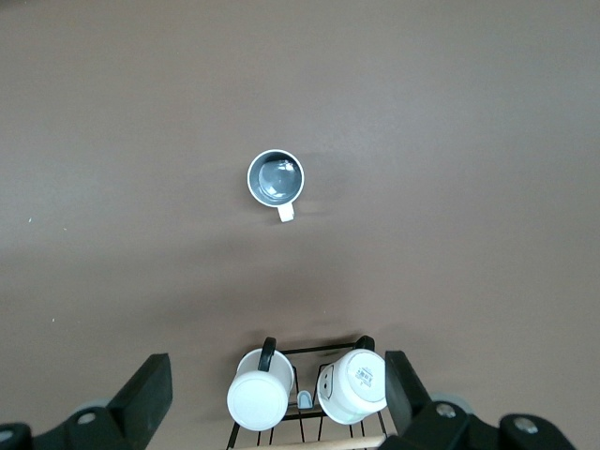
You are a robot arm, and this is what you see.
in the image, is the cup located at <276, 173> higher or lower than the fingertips higher
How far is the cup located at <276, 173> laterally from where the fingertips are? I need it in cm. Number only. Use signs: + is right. -2.8
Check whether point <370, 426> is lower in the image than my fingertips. yes
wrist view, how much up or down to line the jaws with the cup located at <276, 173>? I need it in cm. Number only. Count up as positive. 9.5
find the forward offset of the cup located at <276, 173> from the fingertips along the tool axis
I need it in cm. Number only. 43.9
